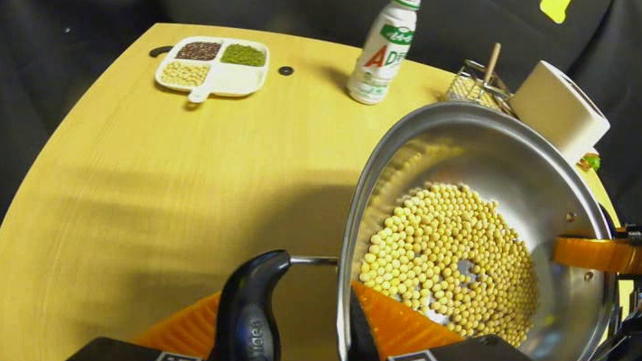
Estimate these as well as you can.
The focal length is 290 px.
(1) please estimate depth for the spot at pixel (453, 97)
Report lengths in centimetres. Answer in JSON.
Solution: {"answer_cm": 47.7}
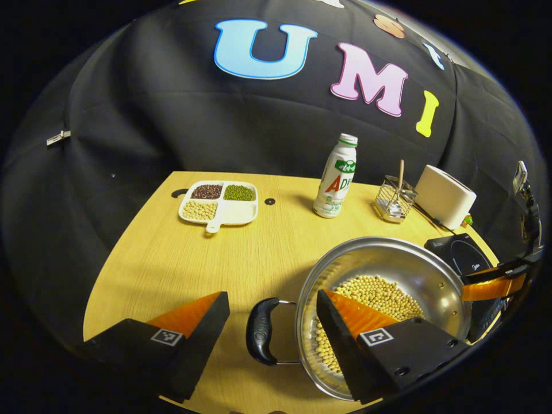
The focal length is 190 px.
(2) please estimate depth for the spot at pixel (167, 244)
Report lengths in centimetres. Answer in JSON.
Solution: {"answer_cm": 26.1}
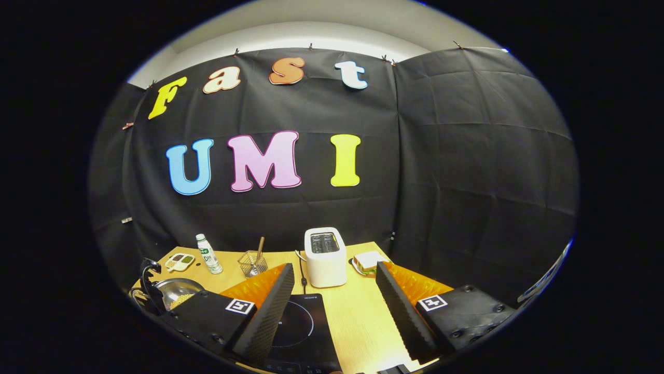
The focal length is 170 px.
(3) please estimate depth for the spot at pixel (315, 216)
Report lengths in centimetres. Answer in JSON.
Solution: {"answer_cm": 92.7}
